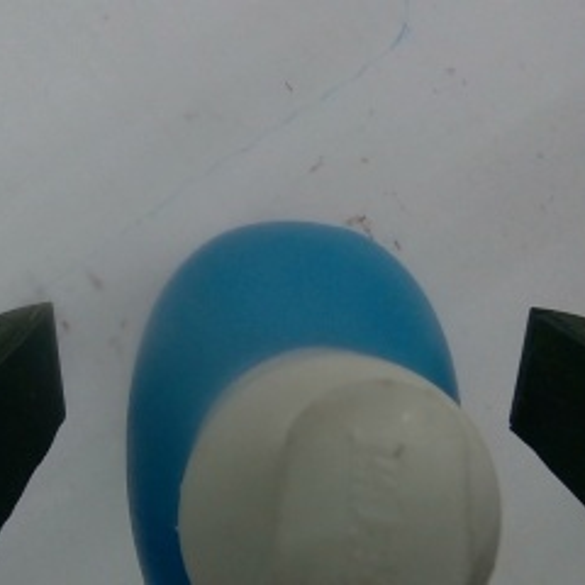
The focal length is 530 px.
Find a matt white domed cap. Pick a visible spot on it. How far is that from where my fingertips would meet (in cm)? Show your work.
Where the fingertips would meet: at (277, 328), depth ≈ 11.4 cm
Matt white domed cap: at (340, 493), depth ≈ 4.3 cm
Forward = object depth − fingertip depth = 4.3 − 11.4 = -7.1 cm
Right of the fingertips ≈ -0.1 cm
Down from the fingertips ≈ 0.9 cm
Total distance = √(forward² + right² + down²) = √((-7.1)² + (-0.1)² + 0.9²) = 7.2 cm
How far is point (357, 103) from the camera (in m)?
0.245
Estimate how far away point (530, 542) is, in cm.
24.6
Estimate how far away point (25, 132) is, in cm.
23.9
